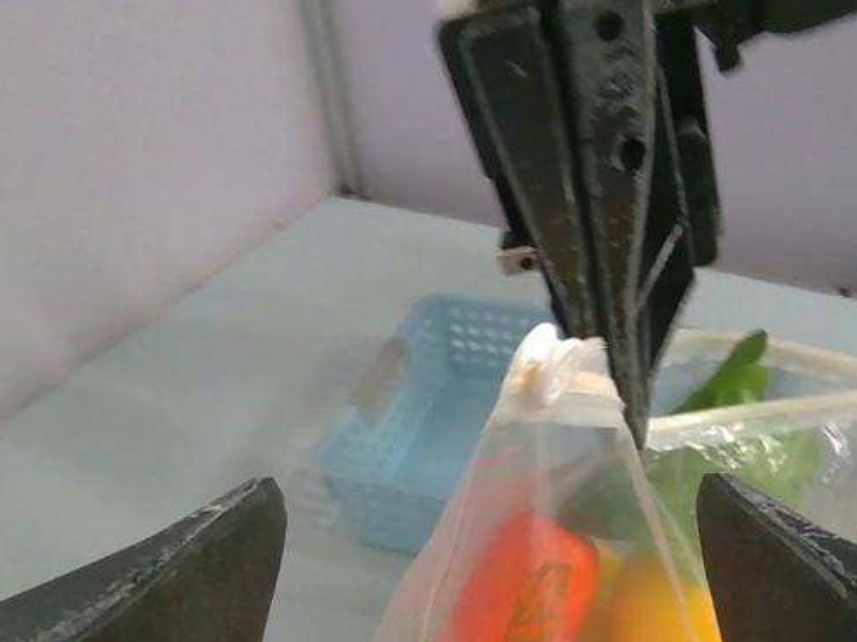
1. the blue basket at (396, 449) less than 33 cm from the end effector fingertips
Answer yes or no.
no
